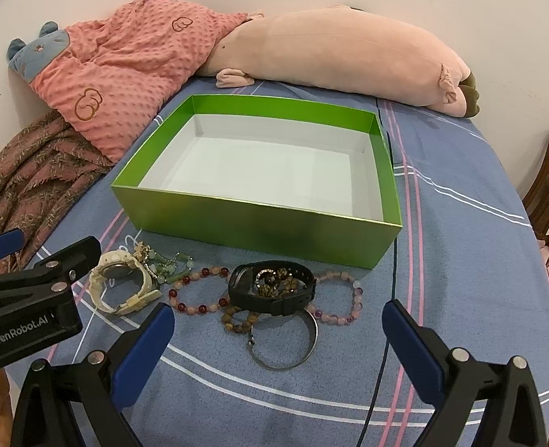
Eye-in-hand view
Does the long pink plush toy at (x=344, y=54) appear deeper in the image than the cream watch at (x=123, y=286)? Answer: Yes
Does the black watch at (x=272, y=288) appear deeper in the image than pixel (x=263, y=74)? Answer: No
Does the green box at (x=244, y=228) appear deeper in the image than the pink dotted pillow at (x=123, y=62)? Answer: No
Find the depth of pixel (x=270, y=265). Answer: I'd say 22.6 cm.
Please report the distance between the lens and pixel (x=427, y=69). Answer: Somewhere near 38.9 cm.
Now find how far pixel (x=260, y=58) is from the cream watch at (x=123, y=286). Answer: Just about 52.2 cm.
